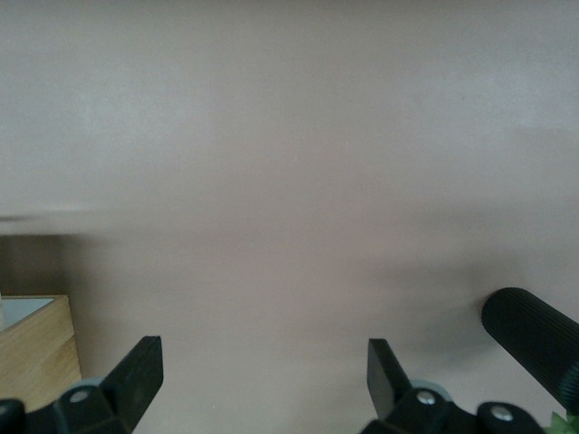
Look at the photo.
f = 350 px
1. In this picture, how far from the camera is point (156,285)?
58.8 centimeters
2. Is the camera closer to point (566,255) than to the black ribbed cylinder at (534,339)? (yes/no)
no
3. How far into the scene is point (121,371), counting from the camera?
12.0 centimeters
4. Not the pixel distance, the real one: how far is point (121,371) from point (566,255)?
67.4 centimeters
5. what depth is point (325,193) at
55.1 centimeters
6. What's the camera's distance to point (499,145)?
53.1 centimeters
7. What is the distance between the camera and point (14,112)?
53.4 centimeters
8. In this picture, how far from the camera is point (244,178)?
54.8 centimeters
